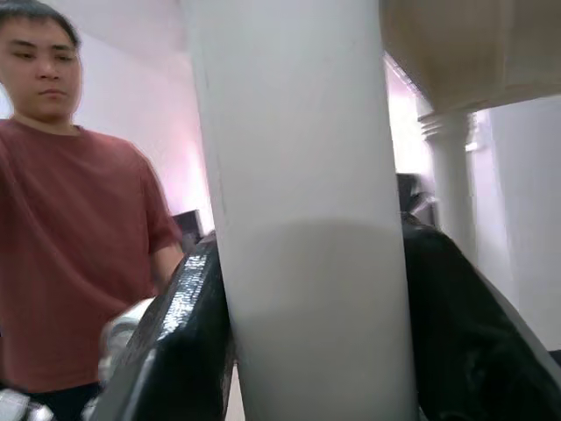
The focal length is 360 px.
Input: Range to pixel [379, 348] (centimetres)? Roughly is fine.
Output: Roughly 6 centimetres
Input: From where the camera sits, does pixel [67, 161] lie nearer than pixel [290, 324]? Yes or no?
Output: No
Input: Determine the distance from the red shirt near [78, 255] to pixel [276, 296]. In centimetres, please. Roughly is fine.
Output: Roughly 95 centimetres
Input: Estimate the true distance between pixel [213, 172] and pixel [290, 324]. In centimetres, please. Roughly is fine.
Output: Roughly 3 centimetres
